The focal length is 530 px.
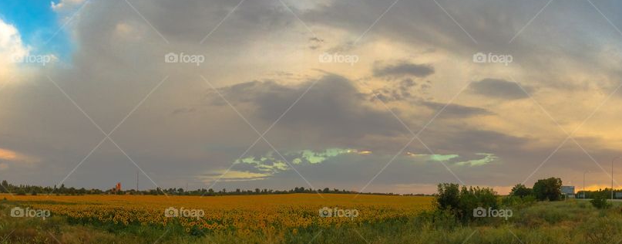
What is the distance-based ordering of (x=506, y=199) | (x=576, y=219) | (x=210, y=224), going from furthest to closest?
(x=506, y=199), (x=576, y=219), (x=210, y=224)

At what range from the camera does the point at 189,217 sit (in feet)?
66.2

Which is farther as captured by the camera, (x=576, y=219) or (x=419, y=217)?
(x=576, y=219)

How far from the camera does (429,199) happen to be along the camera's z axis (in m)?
41.9

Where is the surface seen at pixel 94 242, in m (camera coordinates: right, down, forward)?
(-4.93, 2.74, 12.19)

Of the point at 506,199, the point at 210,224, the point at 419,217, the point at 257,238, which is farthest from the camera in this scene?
the point at 506,199

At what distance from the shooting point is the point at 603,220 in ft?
73.1

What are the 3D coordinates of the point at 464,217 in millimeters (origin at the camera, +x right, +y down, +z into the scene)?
(7259, 4511, 24879)

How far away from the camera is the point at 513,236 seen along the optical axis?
12.0m

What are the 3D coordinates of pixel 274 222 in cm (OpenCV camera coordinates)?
(-129, 360, 1895)

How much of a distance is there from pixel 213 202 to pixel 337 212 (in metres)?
6.53

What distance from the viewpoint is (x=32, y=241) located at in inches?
523

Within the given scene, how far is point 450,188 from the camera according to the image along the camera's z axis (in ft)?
81.8

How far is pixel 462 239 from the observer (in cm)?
1185

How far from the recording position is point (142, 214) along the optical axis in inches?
856

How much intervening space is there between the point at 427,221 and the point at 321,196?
57.7ft

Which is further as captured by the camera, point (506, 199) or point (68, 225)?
point (506, 199)

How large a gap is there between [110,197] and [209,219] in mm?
15911

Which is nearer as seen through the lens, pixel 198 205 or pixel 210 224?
pixel 210 224

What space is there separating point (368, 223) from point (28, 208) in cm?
1678

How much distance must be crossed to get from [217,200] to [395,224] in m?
12.4

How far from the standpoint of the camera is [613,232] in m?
16.8

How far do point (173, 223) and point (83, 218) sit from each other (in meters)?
6.20
